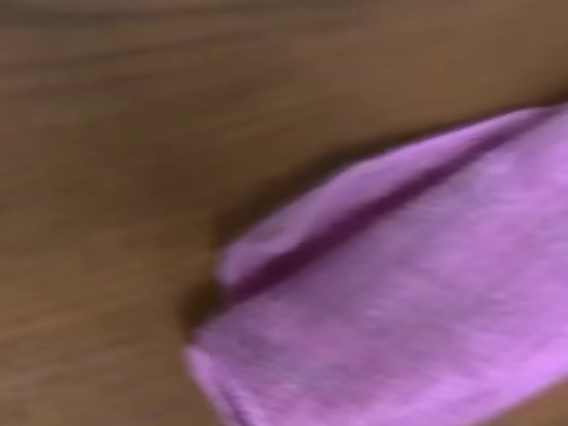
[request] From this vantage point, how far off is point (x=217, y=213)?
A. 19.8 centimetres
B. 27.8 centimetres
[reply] B
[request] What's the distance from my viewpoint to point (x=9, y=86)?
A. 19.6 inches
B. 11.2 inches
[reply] B
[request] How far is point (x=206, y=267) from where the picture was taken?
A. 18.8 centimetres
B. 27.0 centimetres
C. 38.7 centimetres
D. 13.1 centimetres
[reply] B
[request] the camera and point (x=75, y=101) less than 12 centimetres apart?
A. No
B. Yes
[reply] A
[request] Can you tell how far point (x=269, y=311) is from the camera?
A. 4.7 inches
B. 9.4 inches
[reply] B
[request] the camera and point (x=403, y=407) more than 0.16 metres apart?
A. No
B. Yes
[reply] B
